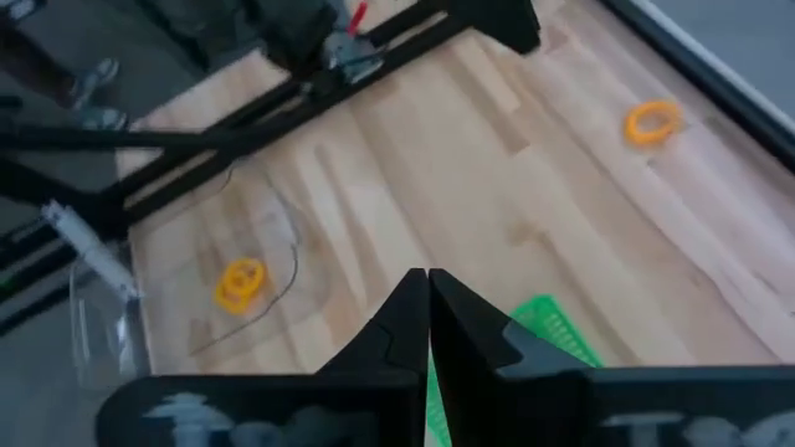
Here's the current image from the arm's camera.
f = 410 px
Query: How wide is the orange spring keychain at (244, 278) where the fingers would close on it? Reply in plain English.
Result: A grasp on the orange spring keychain at (244, 278) requires a jaw opening of about 7.1 centimeters.
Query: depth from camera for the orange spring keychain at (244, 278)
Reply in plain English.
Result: The estimated depth of the orange spring keychain at (244, 278) from the camera is 49.8 centimeters.
